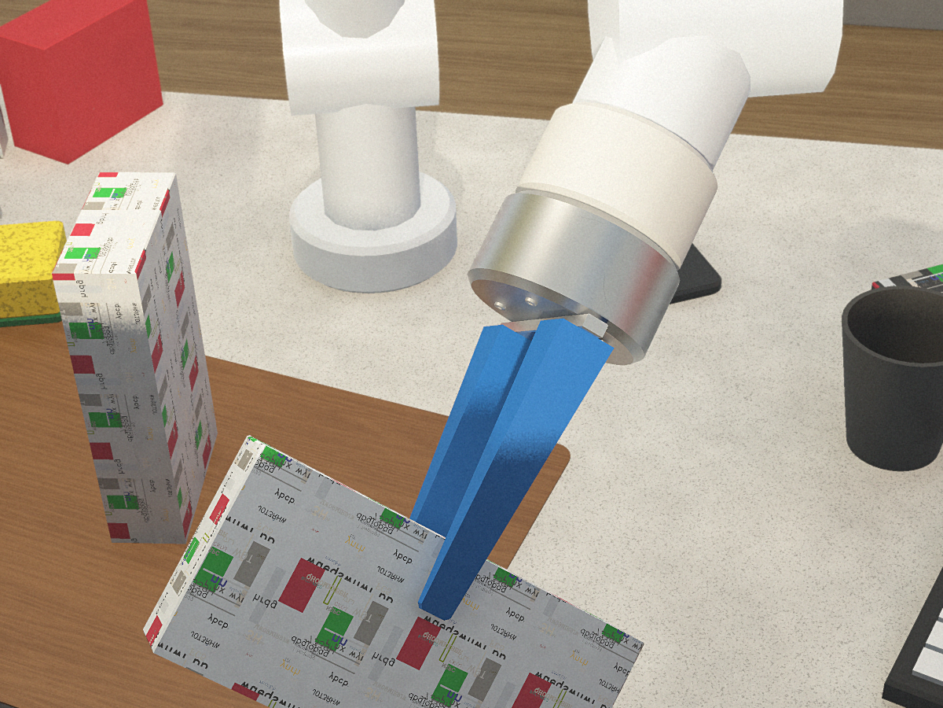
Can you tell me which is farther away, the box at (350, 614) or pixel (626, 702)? Pixel (626, 702), it's more distant.
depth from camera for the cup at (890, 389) I'd estimate 834 millimeters.
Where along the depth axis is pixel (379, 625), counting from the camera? 601 millimeters, roughly.
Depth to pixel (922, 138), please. Its depth is about 3032 millimeters.
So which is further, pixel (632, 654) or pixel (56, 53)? It would be pixel (56, 53).
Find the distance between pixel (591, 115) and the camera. About 629 millimeters from the camera.
